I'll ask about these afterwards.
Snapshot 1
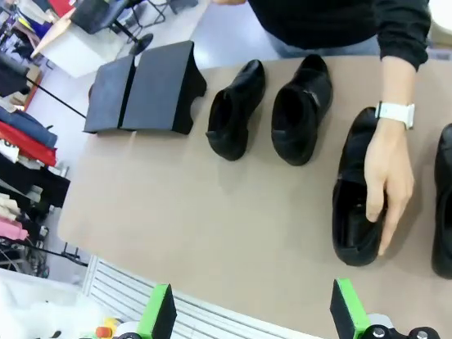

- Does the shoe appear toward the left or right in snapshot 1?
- Right.
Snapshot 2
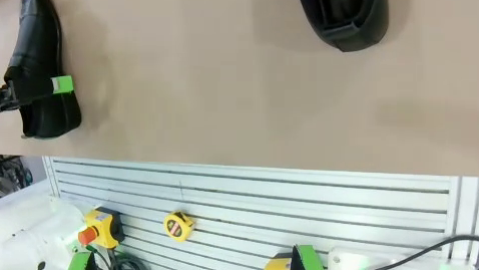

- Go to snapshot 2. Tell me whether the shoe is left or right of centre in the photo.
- Left.
